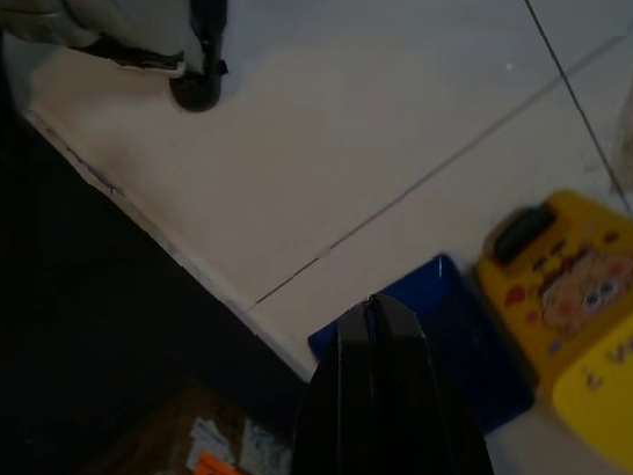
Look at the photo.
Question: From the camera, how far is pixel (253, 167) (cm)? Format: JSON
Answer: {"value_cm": 66.2}

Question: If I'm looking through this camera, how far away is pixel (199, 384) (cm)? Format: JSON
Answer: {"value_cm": 76.5}

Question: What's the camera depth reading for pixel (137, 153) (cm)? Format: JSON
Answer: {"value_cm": 64.8}

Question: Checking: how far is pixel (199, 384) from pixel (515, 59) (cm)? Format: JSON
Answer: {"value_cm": 67.6}

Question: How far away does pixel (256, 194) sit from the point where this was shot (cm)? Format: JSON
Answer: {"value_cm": 67.7}

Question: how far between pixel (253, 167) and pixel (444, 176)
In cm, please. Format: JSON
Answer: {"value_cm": 27.8}

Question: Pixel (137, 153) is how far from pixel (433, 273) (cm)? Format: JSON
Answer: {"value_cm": 47.0}

